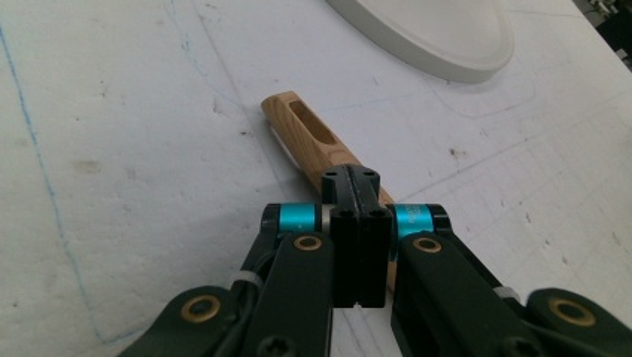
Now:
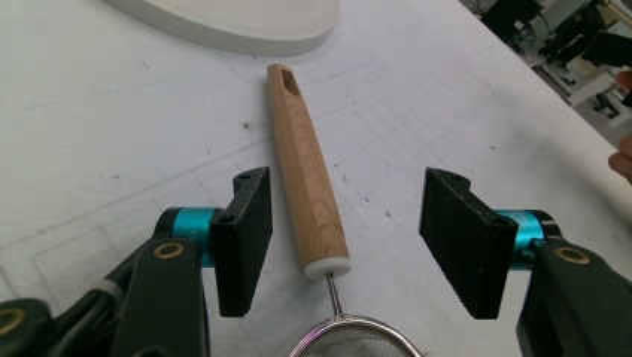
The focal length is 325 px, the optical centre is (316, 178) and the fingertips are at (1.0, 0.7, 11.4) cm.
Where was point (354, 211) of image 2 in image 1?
[539, 253]
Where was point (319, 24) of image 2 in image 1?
[499, 54]
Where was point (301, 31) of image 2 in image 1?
[487, 61]
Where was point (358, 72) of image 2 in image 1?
[525, 106]
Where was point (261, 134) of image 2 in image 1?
[464, 162]
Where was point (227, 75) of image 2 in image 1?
[432, 98]
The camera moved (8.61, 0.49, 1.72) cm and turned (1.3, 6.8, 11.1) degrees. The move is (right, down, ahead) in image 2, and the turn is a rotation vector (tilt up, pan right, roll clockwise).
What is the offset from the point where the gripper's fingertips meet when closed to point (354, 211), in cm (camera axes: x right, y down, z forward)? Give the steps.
In image 1: (539, 253)
Lens distortion: small
With the camera's turn undone = (539, 253) rotated by (-1.3, -6.8, -11.1) degrees = (497, 217)
Parallax in x = 497 - 354 = 143 px
Pixels from centre = 497 - 316 = 181 px
Depth = (focal length * move right - pixels from centre * move ahead) / parallax = (325 * 8.61 - 181 * 1.72) / 143 = (2798.25 - 311.32) / 143 = 2486.93 / 143 = 17.4 cm
Right of the camera = (x - centre x) * depth / focal length = (354 - 316) * 17.4 / 325 = 2.0 cm
Down from the camera = (y - centre y) * depth / focal length = (211 - 178) * 17.4 / 325 = 1.8 cm
Offset = (right, down, depth) - fingertips = (2.0, 1.8, 17.4) - (1.0, 0.7, 11.4) = (1.0, 1.1, 6.0) cm
Between the fingers? no
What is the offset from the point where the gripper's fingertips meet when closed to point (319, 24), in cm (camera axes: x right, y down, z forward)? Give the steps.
In image 1: (499, 54)
Lens distortion: small
With the camera's turn undone = (499, 54) rotated by (-1.3, -6.8, -11.1) degrees = (426, 41)
Parallax in x = 426 - 319 = 107 px
Pixels from centre = 426 - 316 = 110 px
Depth = (focal length * move right - pixels from centre * move ahead) / parallax = (325 * 8.61 - 110 * 1.72) / 107 = (2798.25 - 189.2) / 107 = 2609.05 / 107 = 24.4 cm
Right of the camera ≈ 0.3 cm
Down from the camera ≈ -11.7 cm
Offset = (right, down, depth) - fingertips = (0.3, -11.7, 24.4) - (1.0, 0.7, 11.4) = (-0.7, -12.4, 13.0) cm
Between the fingers? no
